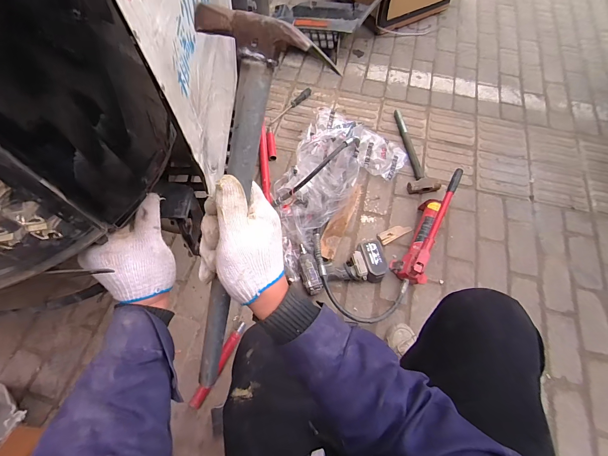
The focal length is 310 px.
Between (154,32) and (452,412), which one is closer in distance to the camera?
(154,32)

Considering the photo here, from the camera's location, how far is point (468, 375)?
0.432 meters

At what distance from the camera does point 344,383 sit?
1.105 ft

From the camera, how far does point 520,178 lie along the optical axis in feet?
3.807

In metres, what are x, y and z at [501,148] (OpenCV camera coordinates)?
(0.790, -0.315, 1.232)

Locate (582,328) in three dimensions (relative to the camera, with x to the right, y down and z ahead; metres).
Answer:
(0.824, 0.297, 0.912)

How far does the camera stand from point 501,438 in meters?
0.404

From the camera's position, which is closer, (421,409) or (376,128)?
(421,409)

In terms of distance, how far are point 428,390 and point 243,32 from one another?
39.8 centimetres

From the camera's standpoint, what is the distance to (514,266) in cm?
99.9

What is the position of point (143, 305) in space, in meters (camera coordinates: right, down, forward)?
(-0.189, 0.091, 0.363)

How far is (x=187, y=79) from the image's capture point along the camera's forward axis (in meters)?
0.346

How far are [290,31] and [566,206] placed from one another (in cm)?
129.2

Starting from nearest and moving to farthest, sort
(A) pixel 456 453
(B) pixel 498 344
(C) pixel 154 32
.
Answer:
(C) pixel 154 32, (A) pixel 456 453, (B) pixel 498 344

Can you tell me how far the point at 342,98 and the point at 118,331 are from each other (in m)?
1.274

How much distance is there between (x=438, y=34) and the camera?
1.584 metres

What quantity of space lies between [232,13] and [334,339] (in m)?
0.324

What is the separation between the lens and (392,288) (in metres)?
0.956

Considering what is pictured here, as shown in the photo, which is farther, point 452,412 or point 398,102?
point 398,102

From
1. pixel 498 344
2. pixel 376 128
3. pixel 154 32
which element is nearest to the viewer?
pixel 154 32

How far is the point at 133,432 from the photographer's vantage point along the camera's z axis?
308 millimetres

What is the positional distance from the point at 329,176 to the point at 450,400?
0.764m

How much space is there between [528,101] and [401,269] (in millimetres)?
1048
